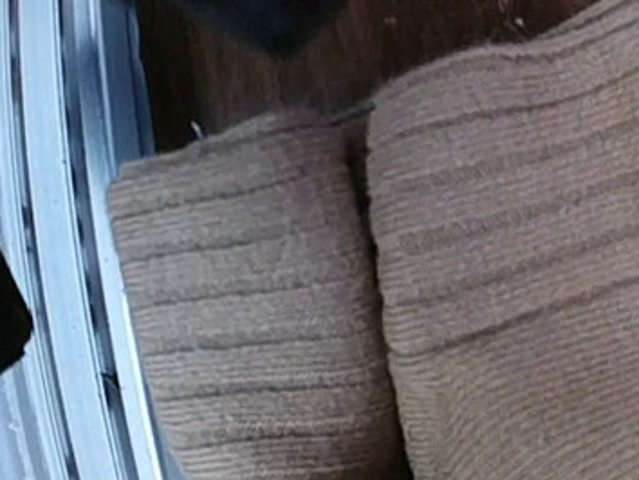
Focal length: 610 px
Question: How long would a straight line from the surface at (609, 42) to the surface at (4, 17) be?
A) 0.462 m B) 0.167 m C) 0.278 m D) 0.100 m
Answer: B) 0.167 m

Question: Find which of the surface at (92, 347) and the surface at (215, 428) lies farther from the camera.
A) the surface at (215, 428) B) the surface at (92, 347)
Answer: B) the surface at (92, 347)

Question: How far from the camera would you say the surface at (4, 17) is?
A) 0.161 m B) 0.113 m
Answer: A) 0.161 m

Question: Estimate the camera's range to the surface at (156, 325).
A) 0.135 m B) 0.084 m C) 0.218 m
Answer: B) 0.084 m

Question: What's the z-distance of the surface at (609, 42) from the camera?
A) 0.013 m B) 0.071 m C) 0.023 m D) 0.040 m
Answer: B) 0.071 m

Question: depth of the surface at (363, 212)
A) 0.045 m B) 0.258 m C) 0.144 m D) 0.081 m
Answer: D) 0.081 m

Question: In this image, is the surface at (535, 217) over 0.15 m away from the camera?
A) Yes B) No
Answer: B) No

